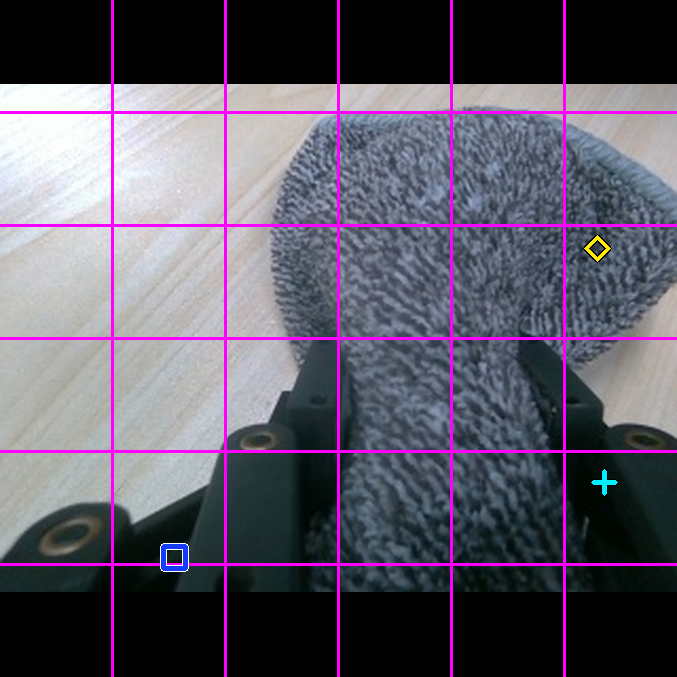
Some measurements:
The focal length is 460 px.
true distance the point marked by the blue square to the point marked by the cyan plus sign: 2.4in
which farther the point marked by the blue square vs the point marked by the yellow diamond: the point marked by the yellow diamond
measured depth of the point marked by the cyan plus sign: 2.4in
